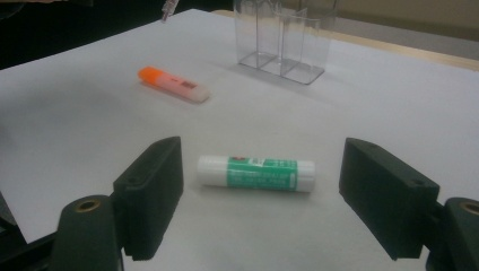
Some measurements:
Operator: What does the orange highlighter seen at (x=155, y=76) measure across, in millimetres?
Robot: 26 mm
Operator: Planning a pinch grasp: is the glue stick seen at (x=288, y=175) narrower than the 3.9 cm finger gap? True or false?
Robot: true
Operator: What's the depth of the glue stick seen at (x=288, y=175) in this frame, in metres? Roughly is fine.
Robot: 0.19 m
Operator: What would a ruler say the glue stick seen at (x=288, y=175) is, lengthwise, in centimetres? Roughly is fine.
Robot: 9 cm
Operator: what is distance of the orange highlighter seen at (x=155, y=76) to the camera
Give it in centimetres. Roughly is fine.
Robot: 35 cm
